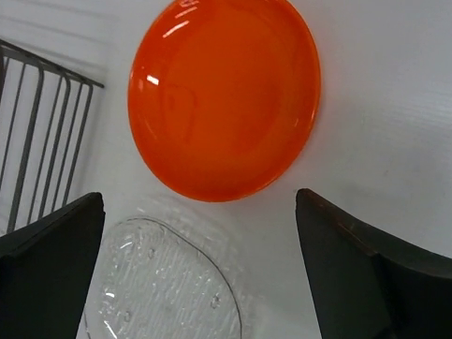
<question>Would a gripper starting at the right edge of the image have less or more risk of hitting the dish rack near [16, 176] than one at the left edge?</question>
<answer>less</answer>
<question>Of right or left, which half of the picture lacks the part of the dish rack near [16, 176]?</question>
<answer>right</answer>
